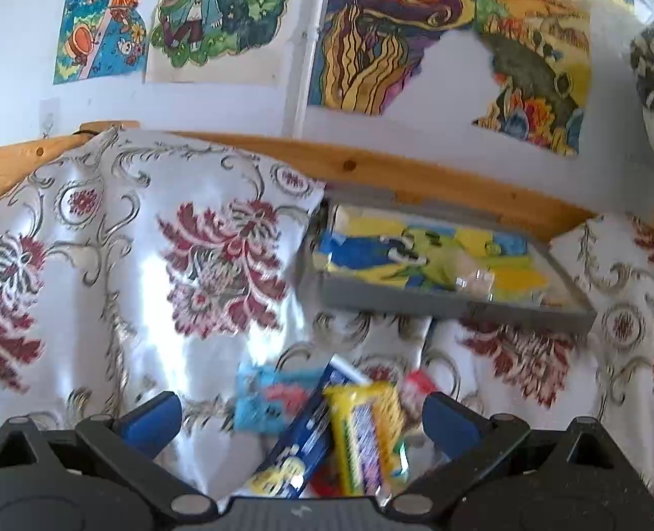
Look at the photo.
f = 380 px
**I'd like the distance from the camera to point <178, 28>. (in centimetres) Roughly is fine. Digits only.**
56

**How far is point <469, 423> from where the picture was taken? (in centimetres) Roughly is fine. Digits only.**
10

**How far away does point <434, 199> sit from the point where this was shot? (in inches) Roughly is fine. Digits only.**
24

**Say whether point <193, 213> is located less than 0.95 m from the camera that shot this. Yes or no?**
yes

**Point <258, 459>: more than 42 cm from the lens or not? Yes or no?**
no

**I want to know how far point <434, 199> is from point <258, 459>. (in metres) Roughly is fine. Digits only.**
0.49

